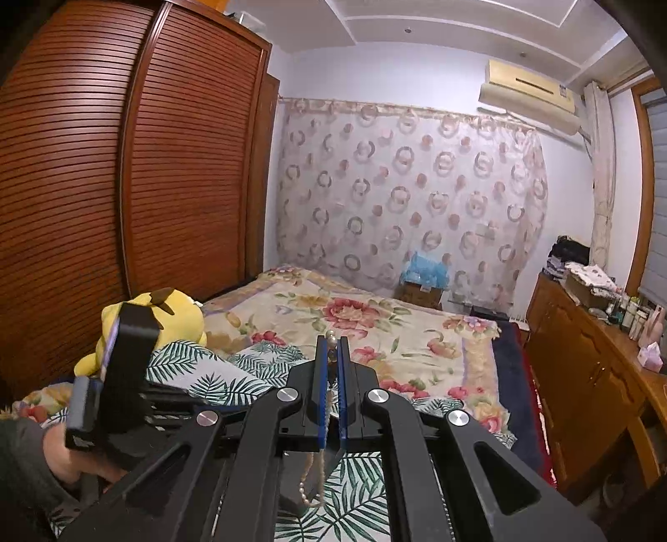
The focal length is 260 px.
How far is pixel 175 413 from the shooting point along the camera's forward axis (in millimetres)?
182

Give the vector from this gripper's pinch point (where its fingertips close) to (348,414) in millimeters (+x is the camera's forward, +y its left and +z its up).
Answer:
(-55, -4, -6)

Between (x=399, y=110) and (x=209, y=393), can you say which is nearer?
(x=209, y=393)

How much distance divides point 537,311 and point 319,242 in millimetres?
1956

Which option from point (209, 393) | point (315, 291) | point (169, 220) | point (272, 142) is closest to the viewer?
point (209, 393)

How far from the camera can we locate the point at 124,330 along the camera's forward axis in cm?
10.7

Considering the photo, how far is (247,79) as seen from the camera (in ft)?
3.12

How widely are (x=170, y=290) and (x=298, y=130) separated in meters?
1.89

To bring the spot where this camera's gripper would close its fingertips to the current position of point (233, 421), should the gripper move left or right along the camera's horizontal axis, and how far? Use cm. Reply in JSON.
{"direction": "left", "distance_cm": 3.3}

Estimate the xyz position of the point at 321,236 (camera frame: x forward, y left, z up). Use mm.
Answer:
(2230, 96, 398)

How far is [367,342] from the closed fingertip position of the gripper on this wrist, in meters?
0.93

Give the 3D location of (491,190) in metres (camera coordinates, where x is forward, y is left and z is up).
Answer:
(1.592, -1.212, 0.691)

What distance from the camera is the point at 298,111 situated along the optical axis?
1928 mm

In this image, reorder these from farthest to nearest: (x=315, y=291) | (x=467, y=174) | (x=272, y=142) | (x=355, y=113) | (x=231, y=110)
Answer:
(x=272, y=142) → (x=355, y=113) → (x=467, y=174) → (x=315, y=291) → (x=231, y=110)

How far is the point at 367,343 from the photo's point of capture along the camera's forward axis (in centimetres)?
102.2

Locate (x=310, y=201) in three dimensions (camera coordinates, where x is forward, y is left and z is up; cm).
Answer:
(216.3, 18.7, 69.7)

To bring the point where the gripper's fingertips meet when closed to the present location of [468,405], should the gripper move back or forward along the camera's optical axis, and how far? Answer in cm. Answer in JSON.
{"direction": "forward", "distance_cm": 56.2}

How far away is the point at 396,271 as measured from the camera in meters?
2.09

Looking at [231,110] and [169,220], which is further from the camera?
[231,110]

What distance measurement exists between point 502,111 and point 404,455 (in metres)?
2.29

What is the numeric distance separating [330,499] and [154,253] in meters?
0.99

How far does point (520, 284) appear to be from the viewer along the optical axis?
5.555ft

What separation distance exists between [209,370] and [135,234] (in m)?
0.68

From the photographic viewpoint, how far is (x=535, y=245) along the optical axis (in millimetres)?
1561

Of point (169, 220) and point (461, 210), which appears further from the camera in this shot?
point (461, 210)

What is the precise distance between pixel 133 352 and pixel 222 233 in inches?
47.20

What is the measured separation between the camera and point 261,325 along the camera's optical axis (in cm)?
102.5
